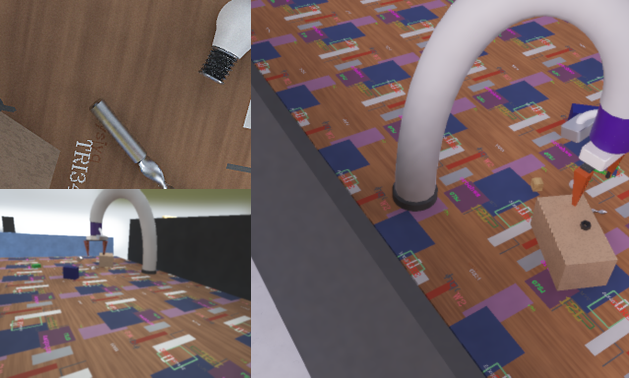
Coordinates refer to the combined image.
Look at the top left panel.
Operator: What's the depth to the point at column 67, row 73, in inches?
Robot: 6.7 inches
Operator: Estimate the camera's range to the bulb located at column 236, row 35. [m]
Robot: 0.156 metres
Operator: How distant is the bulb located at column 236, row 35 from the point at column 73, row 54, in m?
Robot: 0.065 metres
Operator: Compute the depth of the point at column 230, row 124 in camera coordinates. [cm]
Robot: 17.8 centimetres
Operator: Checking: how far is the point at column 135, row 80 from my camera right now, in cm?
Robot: 17.2 centimetres
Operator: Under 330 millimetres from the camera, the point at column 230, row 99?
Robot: Yep
